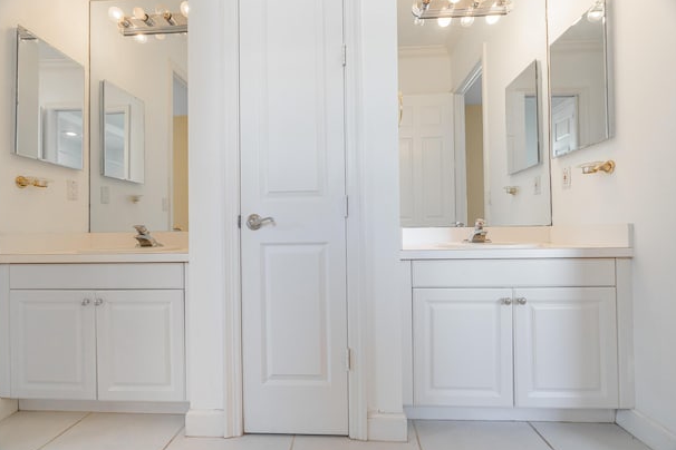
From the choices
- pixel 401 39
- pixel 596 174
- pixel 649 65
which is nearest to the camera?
pixel 649 65

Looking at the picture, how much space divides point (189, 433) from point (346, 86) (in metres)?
1.60

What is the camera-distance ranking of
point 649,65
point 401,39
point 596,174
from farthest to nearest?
point 401,39 > point 596,174 > point 649,65

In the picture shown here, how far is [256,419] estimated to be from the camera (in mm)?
1516

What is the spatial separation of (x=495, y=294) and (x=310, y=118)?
1098 millimetres

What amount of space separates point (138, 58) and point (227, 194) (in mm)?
1348

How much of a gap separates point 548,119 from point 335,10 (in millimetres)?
1349

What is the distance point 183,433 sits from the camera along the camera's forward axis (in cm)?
153

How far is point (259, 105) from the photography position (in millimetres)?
1532

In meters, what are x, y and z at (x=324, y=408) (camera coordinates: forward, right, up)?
(1.50, -0.06, -0.77)

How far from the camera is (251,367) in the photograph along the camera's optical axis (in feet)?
4.97

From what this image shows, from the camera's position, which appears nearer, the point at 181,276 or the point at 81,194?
the point at 181,276

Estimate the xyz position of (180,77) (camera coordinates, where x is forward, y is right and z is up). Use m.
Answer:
(2.10, -0.93, 0.87)

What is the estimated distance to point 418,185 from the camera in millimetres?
2046

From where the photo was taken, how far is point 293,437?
149cm

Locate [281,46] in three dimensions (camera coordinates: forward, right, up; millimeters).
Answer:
(1525, -239, 758)

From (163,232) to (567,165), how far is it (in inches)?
90.6

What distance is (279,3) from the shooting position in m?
1.53

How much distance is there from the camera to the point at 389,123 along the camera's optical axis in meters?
1.49

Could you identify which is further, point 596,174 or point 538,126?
point 538,126

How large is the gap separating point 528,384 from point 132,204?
7.60 feet

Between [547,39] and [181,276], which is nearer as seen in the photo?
[181,276]

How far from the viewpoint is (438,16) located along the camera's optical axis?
2.05 metres
